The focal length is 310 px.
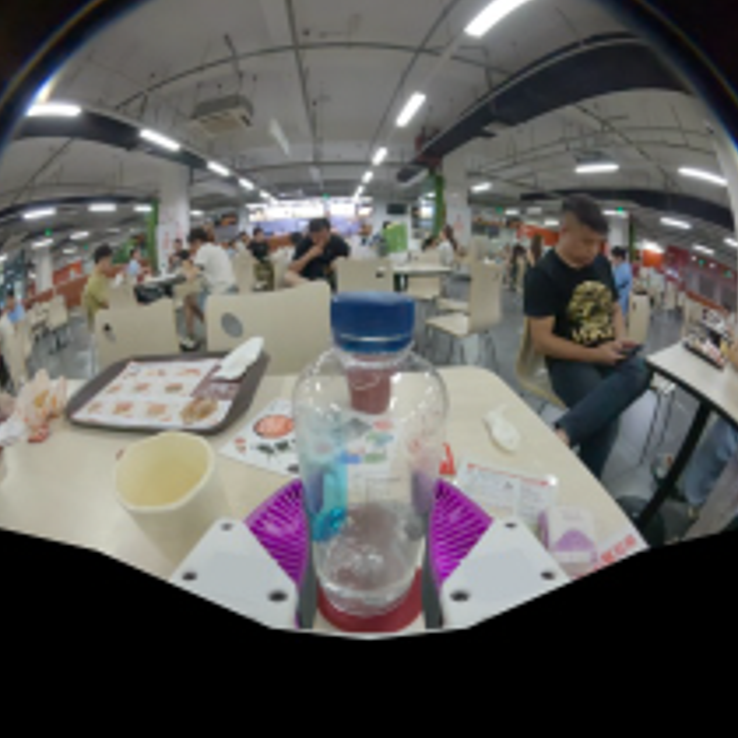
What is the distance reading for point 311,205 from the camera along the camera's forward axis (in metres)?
6.748

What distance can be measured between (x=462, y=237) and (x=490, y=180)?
6.459 ft

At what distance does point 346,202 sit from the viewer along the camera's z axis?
22.565ft

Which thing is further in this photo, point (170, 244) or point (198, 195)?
point (198, 195)

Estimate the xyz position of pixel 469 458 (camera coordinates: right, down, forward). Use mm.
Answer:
(120, 109, 346)

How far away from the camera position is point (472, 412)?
437mm

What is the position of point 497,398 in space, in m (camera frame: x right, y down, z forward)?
(0.211, 0.050, 0.474)

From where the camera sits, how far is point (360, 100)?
11.293 feet

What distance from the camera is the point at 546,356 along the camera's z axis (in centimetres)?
109.6

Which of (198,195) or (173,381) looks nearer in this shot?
(173,381)

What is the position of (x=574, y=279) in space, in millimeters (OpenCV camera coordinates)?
(782, -335, 937)

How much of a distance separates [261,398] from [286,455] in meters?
0.152

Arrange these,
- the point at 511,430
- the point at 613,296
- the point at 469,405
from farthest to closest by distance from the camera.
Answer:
1. the point at 613,296
2. the point at 469,405
3. the point at 511,430

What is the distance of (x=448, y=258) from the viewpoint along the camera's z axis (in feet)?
13.841

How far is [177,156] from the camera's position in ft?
11.387

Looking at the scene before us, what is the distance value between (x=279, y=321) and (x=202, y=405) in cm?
37.3

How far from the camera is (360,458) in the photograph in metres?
0.086

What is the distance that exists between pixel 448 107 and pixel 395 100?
970 mm

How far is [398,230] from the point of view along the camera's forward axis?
7.556ft

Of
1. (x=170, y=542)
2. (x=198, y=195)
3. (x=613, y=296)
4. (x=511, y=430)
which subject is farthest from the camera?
(x=198, y=195)

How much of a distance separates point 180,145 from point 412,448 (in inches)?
208.88

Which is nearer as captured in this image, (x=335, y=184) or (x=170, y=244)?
(x=170, y=244)

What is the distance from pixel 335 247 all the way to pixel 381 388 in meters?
2.605
